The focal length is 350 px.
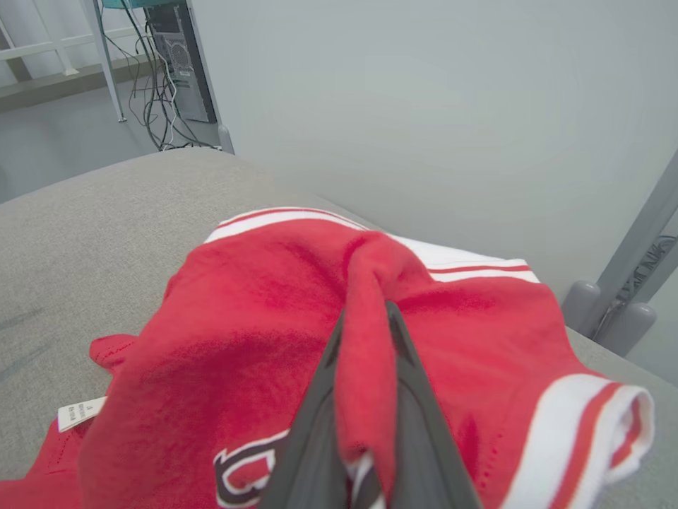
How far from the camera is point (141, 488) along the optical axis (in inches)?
3.99

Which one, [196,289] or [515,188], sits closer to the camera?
[196,289]

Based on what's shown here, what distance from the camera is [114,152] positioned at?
1.76m

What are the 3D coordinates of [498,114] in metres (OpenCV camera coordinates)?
(0.218, -0.191, 0.478)

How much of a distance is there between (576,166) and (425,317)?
44.3 cm

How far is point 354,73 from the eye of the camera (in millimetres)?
620

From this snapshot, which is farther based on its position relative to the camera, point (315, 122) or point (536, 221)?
point (315, 122)

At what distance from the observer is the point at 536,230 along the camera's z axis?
513mm

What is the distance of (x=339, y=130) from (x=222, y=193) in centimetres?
33.5

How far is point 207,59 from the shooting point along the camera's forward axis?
90.6cm

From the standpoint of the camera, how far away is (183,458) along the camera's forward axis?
10.3 cm

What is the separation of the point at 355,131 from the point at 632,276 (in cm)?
51.2

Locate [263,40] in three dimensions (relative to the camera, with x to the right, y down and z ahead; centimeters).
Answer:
(-15.0, -42.6, 73.9)

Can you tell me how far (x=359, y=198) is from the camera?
76.0 cm

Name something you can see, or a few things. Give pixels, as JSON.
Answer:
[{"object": "garment", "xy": [252, 332]}]

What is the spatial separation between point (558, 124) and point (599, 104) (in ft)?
0.15

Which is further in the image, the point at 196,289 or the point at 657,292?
the point at 657,292

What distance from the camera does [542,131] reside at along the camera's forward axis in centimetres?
44.7
